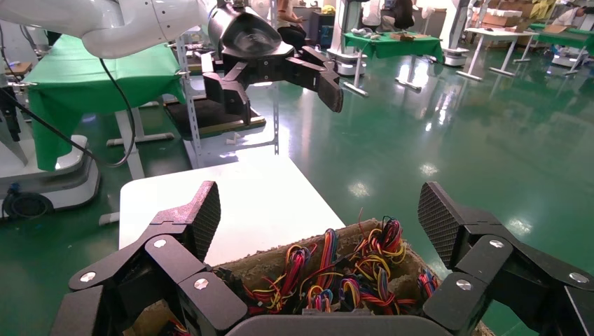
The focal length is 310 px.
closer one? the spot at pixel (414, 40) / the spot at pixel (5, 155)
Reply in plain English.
It looks like the spot at pixel (5, 155) is nearer.
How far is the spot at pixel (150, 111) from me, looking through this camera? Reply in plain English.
It's about 2.78 metres away.
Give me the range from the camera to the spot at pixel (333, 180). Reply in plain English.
The depth is 2.03 metres.
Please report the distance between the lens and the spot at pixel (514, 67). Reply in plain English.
Maybe 4.35 metres.
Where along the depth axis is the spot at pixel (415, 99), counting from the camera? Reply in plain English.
It's roughly 3.27 metres from the lens.
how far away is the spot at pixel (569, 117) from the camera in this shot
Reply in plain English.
Roughly 2.91 metres.
